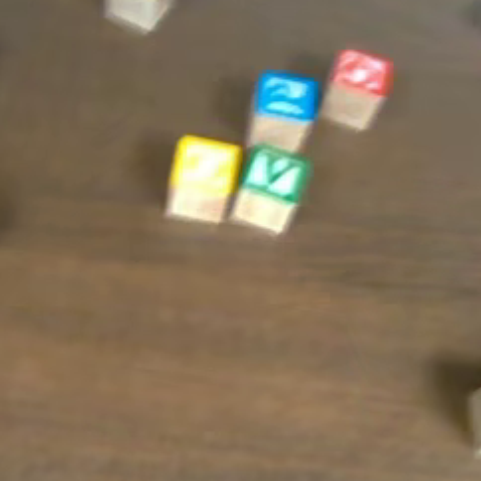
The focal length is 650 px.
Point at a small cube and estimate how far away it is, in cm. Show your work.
Pixel: (362, 74)
Opposite edges: (346, 126), (368, 54)
Size in pixels = √((368 - 346)² + (126 - 54)²) = 75 px
Real size ≈ 4.3 cm
Distance = focal length · real size / size in pixels = 650 · 4.3 / 75 = 37.3 cm
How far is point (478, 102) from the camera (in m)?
0.42
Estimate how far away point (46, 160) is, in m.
0.35
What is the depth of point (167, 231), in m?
0.34
